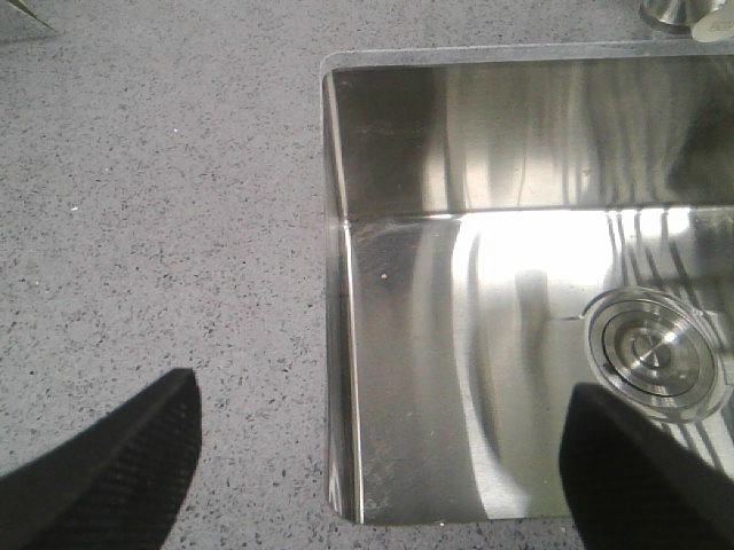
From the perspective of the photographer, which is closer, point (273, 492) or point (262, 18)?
point (273, 492)

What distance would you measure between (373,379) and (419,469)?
8.2 centimetres

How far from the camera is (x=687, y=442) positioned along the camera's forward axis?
47.1 centimetres

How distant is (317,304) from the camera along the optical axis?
0.315m

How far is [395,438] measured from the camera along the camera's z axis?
1.529ft

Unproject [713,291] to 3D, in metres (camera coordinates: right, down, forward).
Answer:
(0.348, 0.039, 0.551)

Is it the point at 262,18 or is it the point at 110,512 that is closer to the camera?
the point at 110,512

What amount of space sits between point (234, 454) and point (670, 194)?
525 mm

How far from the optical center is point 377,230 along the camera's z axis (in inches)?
23.05

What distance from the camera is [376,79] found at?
0.461m

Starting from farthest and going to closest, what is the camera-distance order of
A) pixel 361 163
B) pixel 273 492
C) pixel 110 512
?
pixel 361 163 → pixel 273 492 → pixel 110 512

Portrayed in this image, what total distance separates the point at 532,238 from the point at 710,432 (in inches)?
8.93

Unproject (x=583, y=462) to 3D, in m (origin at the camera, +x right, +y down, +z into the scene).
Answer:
(0.042, 0.038, 0.103)

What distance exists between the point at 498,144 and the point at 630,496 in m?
0.466

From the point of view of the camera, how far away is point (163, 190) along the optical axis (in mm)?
363

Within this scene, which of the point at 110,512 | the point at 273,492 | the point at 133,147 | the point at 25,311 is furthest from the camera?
the point at 133,147

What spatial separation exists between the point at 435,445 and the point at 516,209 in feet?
0.874

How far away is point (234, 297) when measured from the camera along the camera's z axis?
317 millimetres

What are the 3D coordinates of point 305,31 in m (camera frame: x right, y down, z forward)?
(-0.039, -0.179, 0.462)

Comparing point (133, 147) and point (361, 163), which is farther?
point (361, 163)

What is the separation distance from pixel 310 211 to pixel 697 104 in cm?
37.2

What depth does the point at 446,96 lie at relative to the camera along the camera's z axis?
1.568ft

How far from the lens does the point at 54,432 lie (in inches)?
10.83
